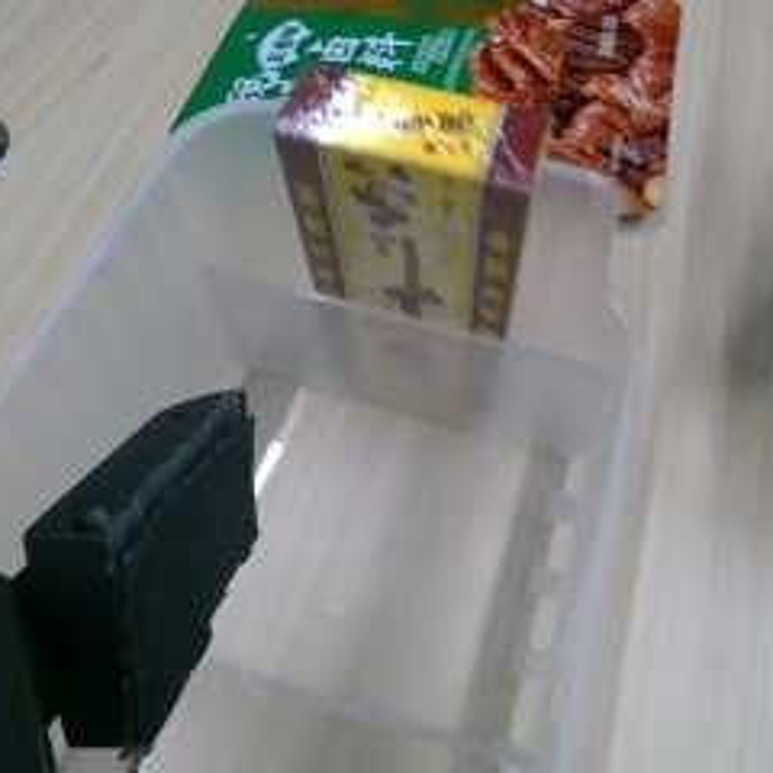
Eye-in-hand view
Does the box at <410, 159> measure less than 12 cm from side to side?
Answer:
Yes.
Please report the distance between the lens and the box at <410, 159>. In cm, please. Number only.
Answer:
15.0
Distance of the translucent plastic container from the lens in cm? Number only.
Answer:
21.8
